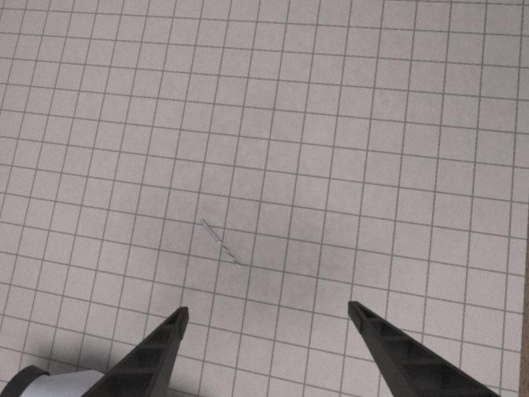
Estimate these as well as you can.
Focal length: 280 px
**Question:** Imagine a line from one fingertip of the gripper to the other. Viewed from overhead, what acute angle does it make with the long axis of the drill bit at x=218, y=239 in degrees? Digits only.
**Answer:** 51

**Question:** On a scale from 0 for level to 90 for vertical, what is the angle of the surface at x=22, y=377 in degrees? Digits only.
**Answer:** 64

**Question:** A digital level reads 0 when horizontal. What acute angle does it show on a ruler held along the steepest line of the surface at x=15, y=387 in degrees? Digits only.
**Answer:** 39

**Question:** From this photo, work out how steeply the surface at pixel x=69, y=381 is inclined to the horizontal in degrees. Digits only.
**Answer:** 78

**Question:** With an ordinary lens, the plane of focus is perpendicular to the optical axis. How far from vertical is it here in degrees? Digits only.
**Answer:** 84

